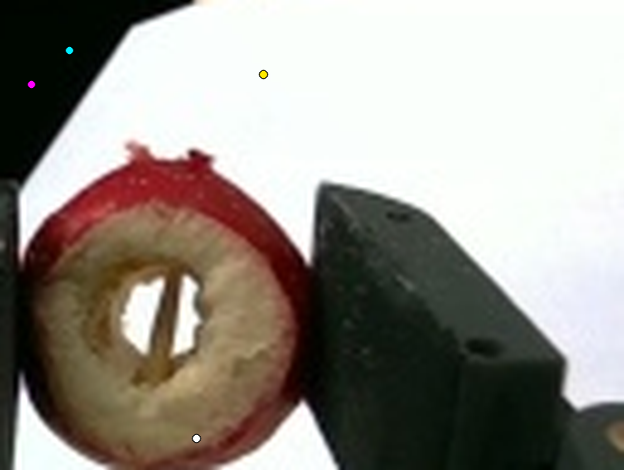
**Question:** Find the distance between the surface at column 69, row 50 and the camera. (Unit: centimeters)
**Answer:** Approx. 147.6 centimeters

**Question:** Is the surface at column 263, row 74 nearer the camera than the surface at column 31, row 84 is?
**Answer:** Yep

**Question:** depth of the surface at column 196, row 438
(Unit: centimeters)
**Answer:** Approx. 8.4 centimeters

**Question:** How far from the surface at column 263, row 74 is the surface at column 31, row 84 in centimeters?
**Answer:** Approx. 105.2 centimeters

